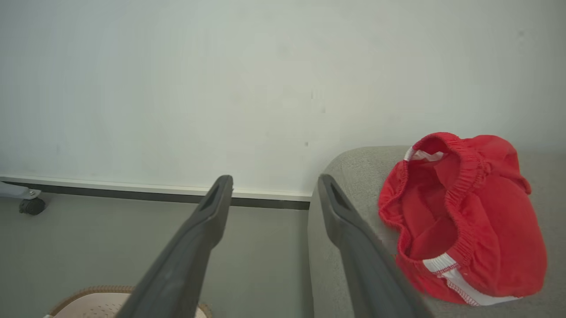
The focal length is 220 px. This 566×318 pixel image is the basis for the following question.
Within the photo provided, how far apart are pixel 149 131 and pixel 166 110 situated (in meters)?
0.09

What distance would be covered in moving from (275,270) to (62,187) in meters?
0.79

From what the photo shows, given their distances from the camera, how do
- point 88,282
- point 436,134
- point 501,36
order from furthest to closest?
point 88,282, point 501,36, point 436,134

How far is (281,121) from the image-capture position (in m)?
0.53

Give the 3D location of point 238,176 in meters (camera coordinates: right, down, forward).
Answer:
(-0.137, -0.003, 0.634)

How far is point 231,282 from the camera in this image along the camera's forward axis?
52.9 centimetres

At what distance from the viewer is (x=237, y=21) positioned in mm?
413

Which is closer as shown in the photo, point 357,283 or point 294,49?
point 357,283

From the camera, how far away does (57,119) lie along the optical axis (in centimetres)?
55.6

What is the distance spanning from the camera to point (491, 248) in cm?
17.0

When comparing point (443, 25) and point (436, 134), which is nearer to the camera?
point (436, 134)

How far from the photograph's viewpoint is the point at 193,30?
42.5cm

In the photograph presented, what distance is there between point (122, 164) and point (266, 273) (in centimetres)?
53.7

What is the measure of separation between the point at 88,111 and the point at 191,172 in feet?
0.99

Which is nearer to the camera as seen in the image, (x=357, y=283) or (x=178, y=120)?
(x=357, y=283)

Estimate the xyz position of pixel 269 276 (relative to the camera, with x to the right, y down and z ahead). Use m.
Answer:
(-0.038, 0.254, 0.544)

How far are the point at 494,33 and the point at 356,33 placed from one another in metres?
0.27

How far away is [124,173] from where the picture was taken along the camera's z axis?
2.148 ft

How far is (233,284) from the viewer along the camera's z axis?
526 millimetres

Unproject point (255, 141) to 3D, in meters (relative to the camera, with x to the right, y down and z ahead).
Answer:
(-0.077, -0.095, 0.565)

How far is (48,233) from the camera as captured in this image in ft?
1.97

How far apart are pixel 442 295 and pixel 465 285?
2.3cm

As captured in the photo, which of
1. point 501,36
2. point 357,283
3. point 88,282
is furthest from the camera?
point 88,282
